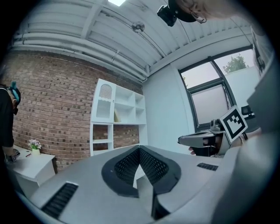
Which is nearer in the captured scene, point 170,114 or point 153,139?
point 170,114

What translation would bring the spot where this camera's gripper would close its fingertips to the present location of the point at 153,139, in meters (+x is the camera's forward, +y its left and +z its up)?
(1.354, -0.302, -0.593)

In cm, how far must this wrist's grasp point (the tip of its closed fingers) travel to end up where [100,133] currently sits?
113.5

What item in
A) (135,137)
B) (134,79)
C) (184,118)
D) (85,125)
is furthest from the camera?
(134,79)

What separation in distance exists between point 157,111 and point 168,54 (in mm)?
1511

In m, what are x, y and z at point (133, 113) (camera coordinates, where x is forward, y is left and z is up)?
(1.200, 0.126, -0.024)

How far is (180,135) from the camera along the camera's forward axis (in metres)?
1.09

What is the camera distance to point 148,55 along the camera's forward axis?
137.8 centimetres

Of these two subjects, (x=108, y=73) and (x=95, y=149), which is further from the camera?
(x=108, y=73)

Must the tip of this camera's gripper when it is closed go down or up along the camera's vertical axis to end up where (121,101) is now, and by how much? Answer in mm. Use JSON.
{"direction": "up", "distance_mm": 268}

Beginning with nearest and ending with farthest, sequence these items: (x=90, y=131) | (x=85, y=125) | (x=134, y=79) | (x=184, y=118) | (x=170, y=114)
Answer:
1. (x=90, y=131)
2. (x=85, y=125)
3. (x=184, y=118)
4. (x=170, y=114)
5. (x=134, y=79)

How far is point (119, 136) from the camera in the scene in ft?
3.98

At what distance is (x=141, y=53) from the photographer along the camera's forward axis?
1.30 m

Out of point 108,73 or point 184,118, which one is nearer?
point 184,118

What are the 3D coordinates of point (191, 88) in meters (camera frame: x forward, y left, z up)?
(1.213, -1.133, 0.529)

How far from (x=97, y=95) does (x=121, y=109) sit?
1.834 feet

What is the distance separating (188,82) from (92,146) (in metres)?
2.15

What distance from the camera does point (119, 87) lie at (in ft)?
3.56

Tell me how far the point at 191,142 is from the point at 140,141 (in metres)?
1.39

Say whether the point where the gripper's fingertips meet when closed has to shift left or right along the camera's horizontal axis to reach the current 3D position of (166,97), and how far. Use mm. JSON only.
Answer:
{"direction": "right", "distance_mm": 578}

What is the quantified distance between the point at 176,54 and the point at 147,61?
76.8 centimetres

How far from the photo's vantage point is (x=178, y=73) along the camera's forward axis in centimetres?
123.5

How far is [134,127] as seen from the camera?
150.5cm

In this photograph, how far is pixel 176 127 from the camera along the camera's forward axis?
1160 millimetres

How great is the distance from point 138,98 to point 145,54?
3.863ft

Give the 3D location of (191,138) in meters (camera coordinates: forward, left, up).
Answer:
(0.152, -0.143, -0.074)

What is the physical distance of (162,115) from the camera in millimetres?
1418
